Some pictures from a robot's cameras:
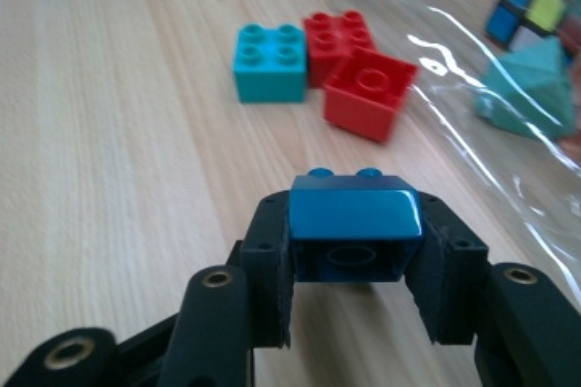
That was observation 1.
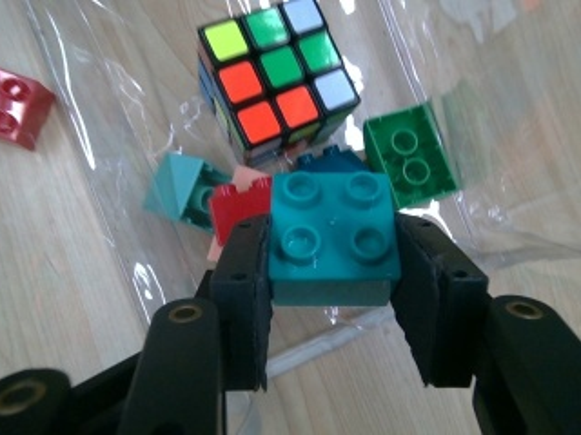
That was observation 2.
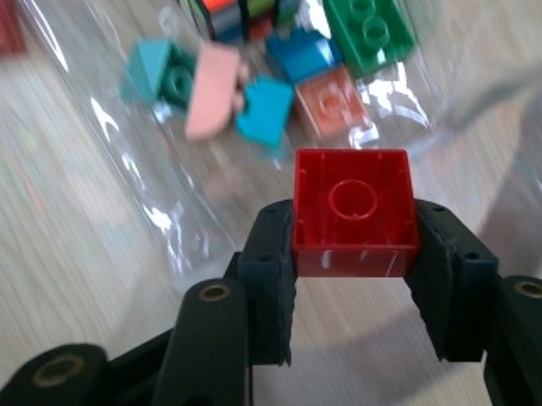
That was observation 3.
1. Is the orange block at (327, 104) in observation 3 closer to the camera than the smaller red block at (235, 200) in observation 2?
No
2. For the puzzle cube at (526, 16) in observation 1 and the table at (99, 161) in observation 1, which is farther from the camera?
puzzle cube
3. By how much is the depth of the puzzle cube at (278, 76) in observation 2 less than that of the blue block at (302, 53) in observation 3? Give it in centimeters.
2.5
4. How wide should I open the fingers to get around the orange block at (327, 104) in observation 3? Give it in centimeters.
3.2
